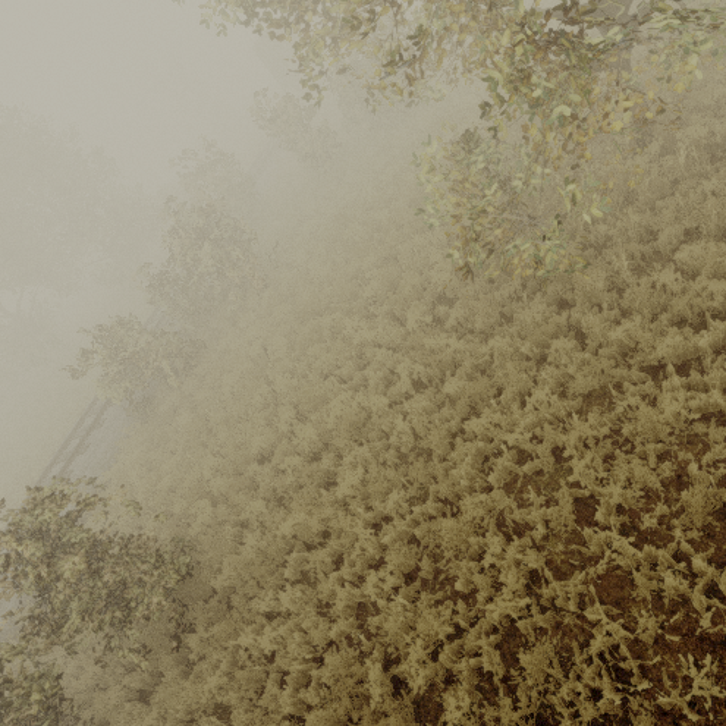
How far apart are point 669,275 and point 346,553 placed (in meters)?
6.51

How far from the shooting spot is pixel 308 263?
637 inches

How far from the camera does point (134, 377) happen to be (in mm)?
15546

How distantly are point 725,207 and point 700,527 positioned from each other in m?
4.94

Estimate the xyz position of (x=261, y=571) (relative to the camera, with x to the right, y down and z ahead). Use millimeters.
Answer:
(-1675, 3531, 8115)

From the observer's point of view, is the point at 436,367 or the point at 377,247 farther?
the point at 377,247

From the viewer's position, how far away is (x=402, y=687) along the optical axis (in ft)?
19.6

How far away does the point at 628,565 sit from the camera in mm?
5084

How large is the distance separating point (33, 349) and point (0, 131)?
37.9 ft

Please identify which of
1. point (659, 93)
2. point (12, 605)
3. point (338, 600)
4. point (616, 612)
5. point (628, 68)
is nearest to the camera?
point (616, 612)

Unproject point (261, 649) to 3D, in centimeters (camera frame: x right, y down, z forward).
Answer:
(-160, 462, 773)

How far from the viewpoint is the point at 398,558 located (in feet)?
21.9

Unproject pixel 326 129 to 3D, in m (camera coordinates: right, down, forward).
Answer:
(-1.46, -9.85, 20.11)

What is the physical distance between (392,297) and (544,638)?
7876mm

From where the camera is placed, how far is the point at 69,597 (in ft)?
25.3

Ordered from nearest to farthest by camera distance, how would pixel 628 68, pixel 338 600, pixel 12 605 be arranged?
pixel 338 600 → pixel 628 68 → pixel 12 605

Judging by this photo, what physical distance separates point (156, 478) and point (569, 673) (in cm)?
1178

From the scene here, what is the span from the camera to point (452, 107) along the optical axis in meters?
17.6

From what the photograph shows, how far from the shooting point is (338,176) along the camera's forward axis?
20667mm

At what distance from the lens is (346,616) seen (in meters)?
7.00

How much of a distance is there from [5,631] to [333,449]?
10.5m
